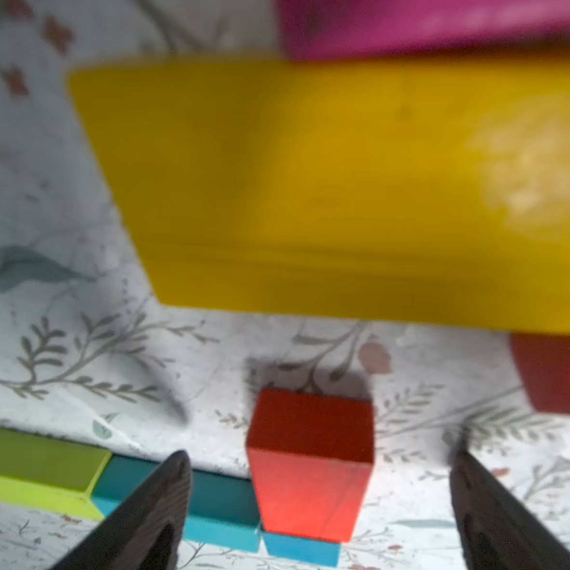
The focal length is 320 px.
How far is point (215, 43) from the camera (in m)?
0.040
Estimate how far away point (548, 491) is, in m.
0.101
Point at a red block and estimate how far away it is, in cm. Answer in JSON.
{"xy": [309, 490], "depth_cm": 8.4}
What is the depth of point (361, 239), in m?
0.038
